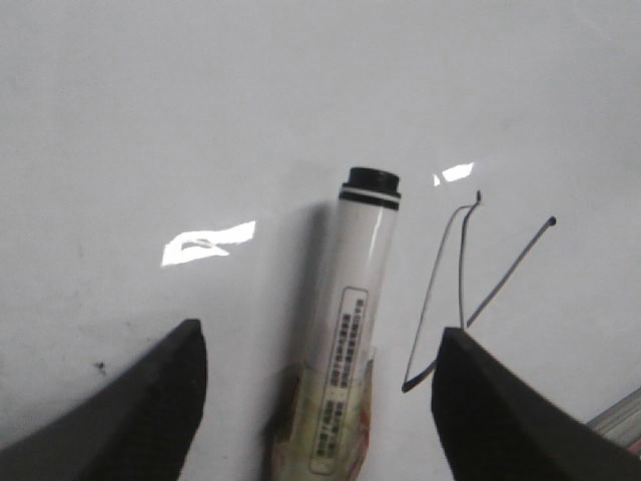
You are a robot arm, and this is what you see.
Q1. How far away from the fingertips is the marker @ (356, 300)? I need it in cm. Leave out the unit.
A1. 1.7

